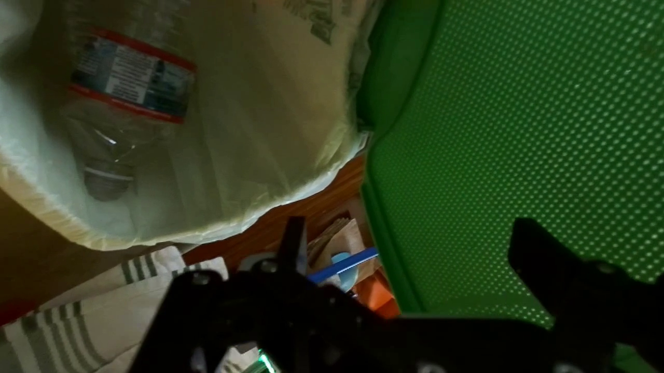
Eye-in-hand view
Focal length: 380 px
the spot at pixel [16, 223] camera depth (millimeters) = 408
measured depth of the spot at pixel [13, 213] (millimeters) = 400
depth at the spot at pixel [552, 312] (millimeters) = 130
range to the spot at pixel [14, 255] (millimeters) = 430
